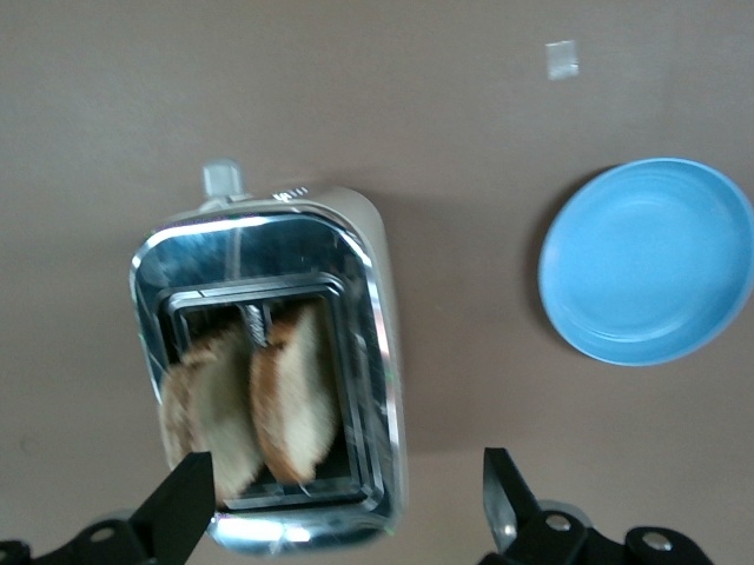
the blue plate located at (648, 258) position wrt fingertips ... right by 26.7 cm, then up by 6.6 cm, then forward by 27.8 cm
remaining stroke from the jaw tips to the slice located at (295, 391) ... 10.0 cm
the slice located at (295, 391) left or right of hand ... left
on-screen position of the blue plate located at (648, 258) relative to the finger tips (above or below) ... above
